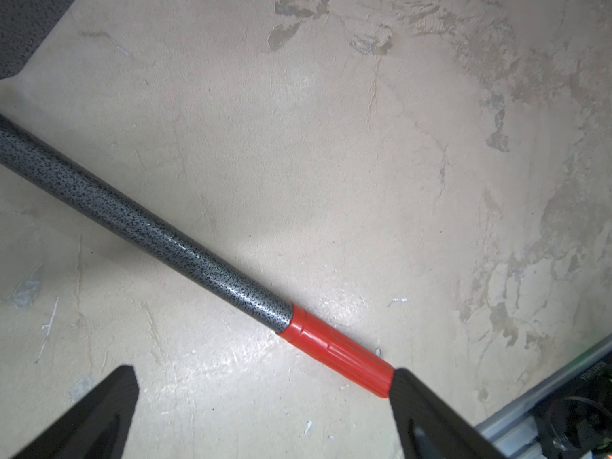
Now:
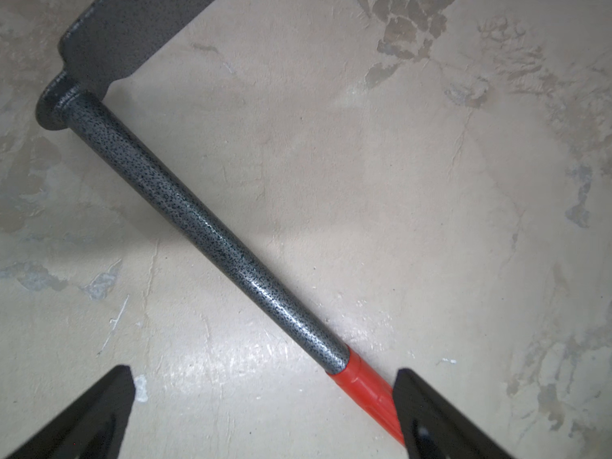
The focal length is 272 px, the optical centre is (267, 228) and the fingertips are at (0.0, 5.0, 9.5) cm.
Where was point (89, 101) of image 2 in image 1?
out of view
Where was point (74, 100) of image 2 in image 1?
out of view
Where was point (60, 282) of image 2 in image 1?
out of view
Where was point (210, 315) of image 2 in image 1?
[149, 301]
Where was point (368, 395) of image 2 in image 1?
[317, 345]
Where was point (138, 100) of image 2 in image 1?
[32, 97]
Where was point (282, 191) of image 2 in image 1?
[203, 164]
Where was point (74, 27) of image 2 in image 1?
out of view
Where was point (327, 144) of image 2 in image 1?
[240, 112]
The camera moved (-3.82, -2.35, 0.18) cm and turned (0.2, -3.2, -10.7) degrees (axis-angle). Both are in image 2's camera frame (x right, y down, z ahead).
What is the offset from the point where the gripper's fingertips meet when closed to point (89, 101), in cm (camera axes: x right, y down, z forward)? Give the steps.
Same point in image 1: out of view, so can't triangulate
Depth by eye ≈ 14.4 cm
Right of the camera ≈ -9.4 cm
Down from the camera ≈ -6.3 cm
Offset = (right, down, depth) - fingertips = (-9.4, -6.3, 14.4) - (0.0, 5.0, 9.5) = (-9.4, -11.3, 4.9) cm
If I closed now, would that point be between the fingertips? no
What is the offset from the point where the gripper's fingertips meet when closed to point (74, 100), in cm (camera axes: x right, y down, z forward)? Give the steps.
Same point in image 1: out of view, so can't triangulate
Depth by eye ≈ 14.0 cm
Right of the camera ≈ -9.9 cm
Down from the camera ≈ -6.1 cm
Offset = (right, down, depth) - fingertips = (-9.9, -6.1, 14.0) - (0.0, 5.0, 9.5) = (-9.9, -11.1, 4.5) cm
If I closed now, would that point be between the fingertips? no
